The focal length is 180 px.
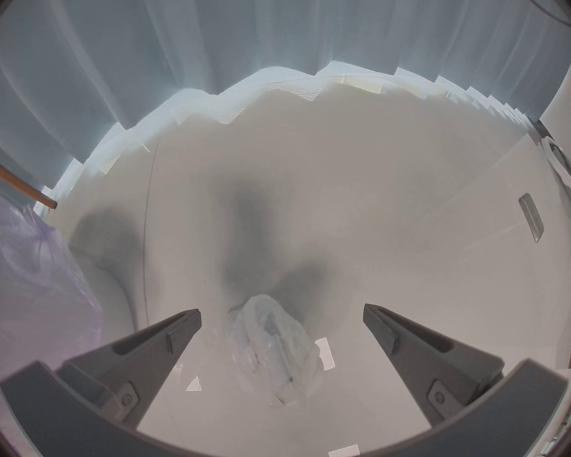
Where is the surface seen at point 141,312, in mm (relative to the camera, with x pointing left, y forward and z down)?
(190, 178, 112)

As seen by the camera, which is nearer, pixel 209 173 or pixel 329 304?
pixel 329 304

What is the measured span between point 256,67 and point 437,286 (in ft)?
1.759

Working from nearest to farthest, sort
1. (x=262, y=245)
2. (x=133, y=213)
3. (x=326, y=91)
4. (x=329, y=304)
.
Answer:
(x=329, y=304) → (x=262, y=245) → (x=133, y=213) → (x=326, y=91)

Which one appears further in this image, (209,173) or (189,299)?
(209,173)

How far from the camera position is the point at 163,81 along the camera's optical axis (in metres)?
0.262

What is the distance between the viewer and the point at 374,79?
0.337 meters

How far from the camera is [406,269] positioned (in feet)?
0.603

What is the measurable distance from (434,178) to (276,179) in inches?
10.06

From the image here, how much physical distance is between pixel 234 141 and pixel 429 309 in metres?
0.367

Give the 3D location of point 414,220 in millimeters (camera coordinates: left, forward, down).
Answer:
(-175, 206, -10)

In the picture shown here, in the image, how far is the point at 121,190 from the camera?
9.85 inches

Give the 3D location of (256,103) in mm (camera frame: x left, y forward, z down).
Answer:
(57, 303, -248)

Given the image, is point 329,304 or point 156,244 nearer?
point 329,304

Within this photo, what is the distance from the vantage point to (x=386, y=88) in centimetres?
32.3

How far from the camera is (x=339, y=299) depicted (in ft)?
0.584

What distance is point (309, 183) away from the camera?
23.2 centimetres

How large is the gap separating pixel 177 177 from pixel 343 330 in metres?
0.315

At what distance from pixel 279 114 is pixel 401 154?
0.224 m

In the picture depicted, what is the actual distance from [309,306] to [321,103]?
351 mm

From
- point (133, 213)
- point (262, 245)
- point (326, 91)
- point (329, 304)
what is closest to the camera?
point (329, 304)

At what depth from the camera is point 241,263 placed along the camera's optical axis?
19.8 cm

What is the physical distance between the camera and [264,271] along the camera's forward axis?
0.194m
